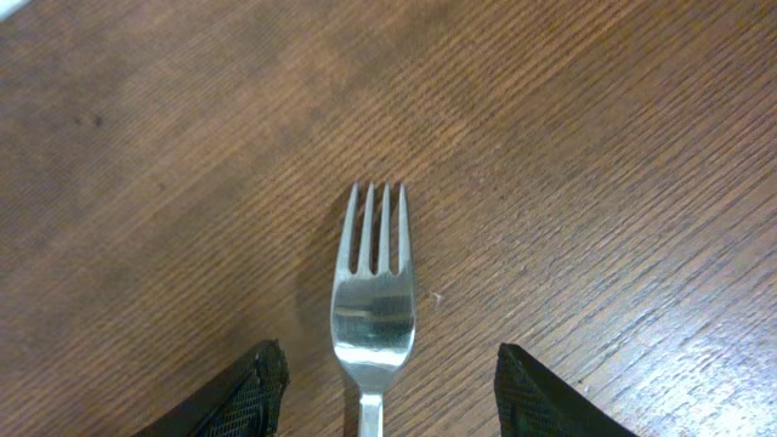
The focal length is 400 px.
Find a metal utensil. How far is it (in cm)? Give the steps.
Location: (373, 296)
Edges: (332, 310), (414, 310)
Apparent span = 414 − 332 = 82 px
Real span ≈ 2.8 cm
Distance from the camera = focal length × real span ÷ apparent span = 400 × 2.8 ÷ 82 = 13.7 cm
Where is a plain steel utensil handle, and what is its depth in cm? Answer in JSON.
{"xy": [370, 401], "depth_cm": 13.3}
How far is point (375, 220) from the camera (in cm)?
14.1
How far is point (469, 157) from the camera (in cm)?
14.2
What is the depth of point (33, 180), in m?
0.144
